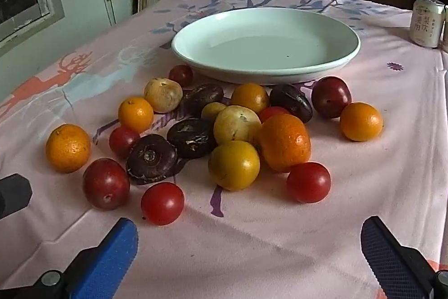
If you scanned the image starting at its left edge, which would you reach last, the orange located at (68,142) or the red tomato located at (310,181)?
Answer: the red tomato
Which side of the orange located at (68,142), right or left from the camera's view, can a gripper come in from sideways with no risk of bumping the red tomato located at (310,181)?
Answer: left
